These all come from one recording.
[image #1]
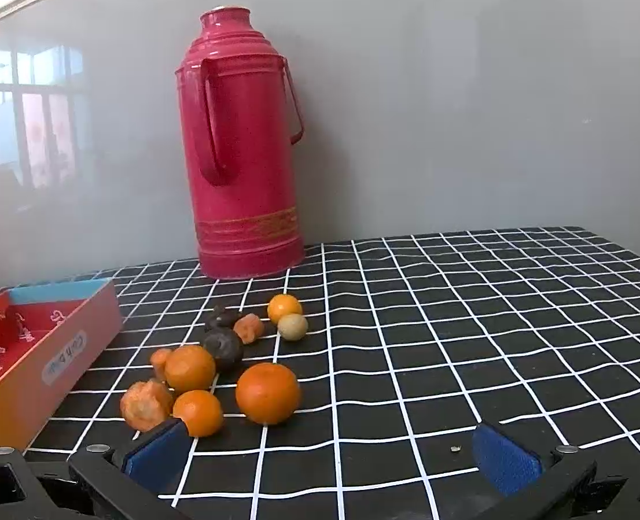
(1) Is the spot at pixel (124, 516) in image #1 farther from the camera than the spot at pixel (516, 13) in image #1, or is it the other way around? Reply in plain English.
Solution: When the spot at pixel (124, 516) in image #1 and the spot at pixel (516, 13) in image #1 are compared by camera distance, the farther is the spot at pixel (516, 13) in image #1.
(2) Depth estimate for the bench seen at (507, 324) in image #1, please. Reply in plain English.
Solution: In camera coordinates, the bench seen at (507, 324) in image #1 has a depth of 37 centimeters.
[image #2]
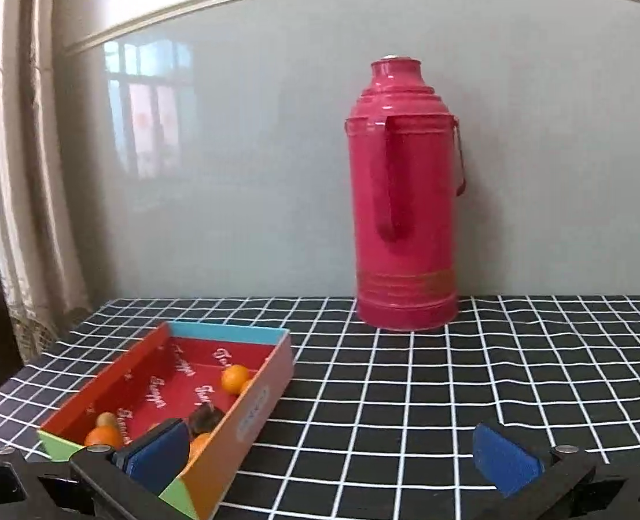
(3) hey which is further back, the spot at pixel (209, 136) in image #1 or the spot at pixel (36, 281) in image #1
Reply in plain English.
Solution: In terms of distance to the camera, between the spot at pixel (209, 136) in image #1 and the spot at pixel (36, 281) in image #1 the larger belongs to the spot at pixel (36, 281) in image #1.
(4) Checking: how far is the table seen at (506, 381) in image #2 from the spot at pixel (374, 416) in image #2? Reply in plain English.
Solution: The real-world distance between the table seen at (506, 381) in image #2 and the spot at pixel (374, 416) in image #2 is approximately 15 centimeters.
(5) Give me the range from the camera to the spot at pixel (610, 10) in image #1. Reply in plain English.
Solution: The photo places the spot at pixel (610, 10) in image #1 at a depth of 58 centimeters.
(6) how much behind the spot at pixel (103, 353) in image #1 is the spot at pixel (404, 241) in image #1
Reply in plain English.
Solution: Depth-wise, the spot at pixel (404, 241) in image #1 exceeds the spot at pixel (103, 353) in image #1 by 26 centimeters.
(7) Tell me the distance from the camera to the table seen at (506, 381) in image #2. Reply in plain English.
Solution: The range from the camera to the table seen at (506, 381) in image #2 is 42 centimeters.
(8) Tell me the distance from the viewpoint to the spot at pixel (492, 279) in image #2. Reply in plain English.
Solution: The camera sees the spot at pixel (492, 279) in image #2 at a depth of 66 centimeters.
